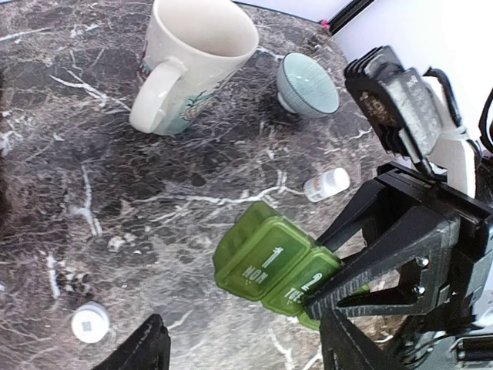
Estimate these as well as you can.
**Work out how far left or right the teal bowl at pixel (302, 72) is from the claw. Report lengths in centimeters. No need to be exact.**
10 cm right.

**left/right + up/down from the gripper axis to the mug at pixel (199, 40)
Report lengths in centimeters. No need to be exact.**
4 cm left, then 12 cm up.

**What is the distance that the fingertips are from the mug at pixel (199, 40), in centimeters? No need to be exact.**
~25 cm.

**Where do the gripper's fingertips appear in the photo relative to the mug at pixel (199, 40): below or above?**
Below.

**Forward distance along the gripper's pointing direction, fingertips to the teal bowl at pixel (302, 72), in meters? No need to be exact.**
~0.37 m.

